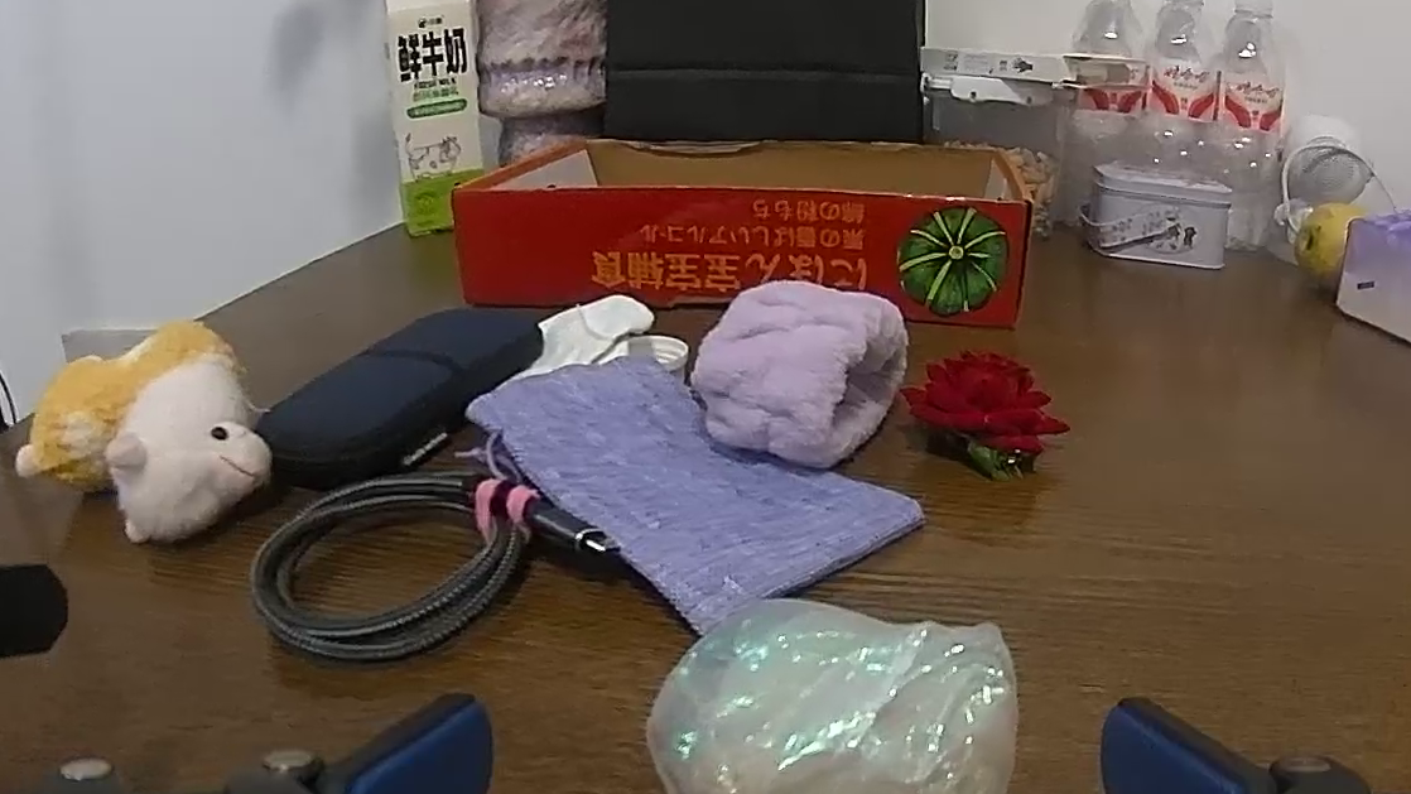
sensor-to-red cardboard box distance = 0.48 m
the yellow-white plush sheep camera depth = 0.28 m
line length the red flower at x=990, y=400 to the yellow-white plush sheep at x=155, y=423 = 0.31 m
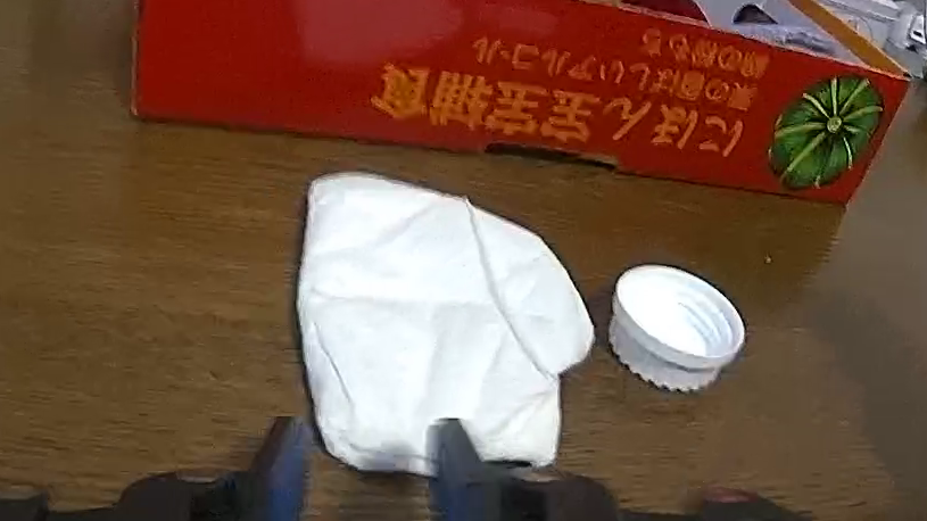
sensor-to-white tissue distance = 0.23 m
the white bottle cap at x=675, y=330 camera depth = 0.23 m
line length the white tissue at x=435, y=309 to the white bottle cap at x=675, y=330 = 0.07 m
